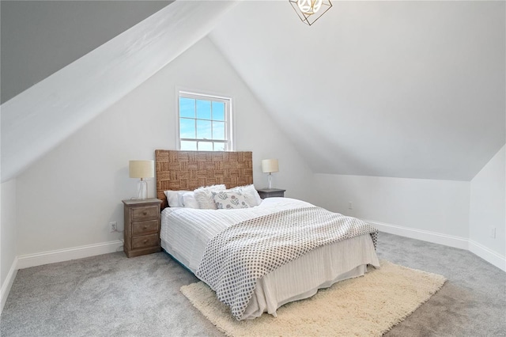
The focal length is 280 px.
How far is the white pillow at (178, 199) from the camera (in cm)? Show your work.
Edge pixels: (163, 191), (190, 191)
Physical span ≈ 37.0 cm
Span in pixels = 190 - 163 = 27 px
Distance from the camera = focal length × physical span / span in pixels = 280 × 37.0 / 27 = 383.7 cm
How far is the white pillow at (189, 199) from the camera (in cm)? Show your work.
Edge pixels: (190, 191), (190, 208)
Physical span ≈ 21.9 cm
Span in pixels = 208 - 191 = 17 px
Distance from the camera = focal length × physical span / span in pixels = 280 × 21.9 / 17 = 360.7 cm
